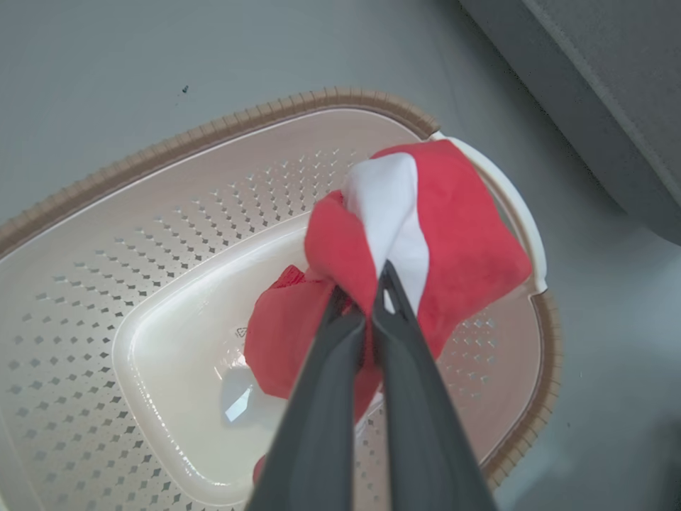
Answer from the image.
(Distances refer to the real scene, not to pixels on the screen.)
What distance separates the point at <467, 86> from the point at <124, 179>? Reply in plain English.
Just about 38 centimeters.

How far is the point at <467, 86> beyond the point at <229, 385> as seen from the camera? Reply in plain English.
10 centimeters farther.

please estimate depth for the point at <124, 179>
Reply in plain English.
Maybe 19 centimeters.

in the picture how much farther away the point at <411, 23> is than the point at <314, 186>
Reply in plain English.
by 13 centimeters

